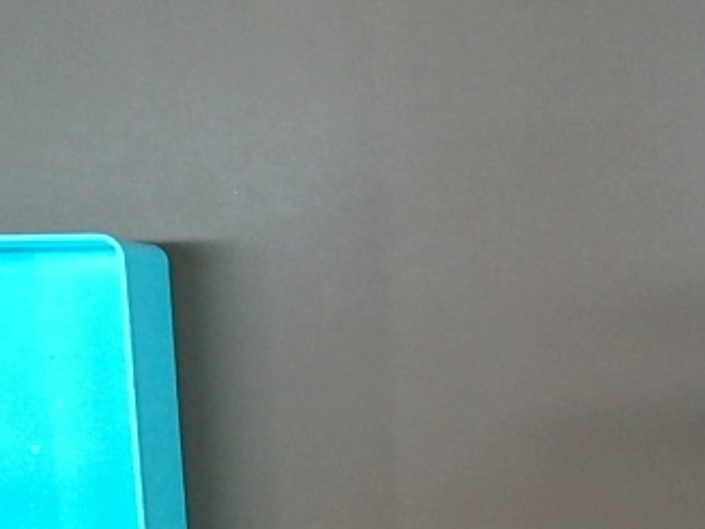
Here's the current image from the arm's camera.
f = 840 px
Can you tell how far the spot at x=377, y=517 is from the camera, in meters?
About 0.609m from the camera.
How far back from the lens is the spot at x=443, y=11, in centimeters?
Estimated at 58.5cm.
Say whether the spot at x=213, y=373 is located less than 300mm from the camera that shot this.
no
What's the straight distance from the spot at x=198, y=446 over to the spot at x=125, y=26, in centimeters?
roughly 29.9cm
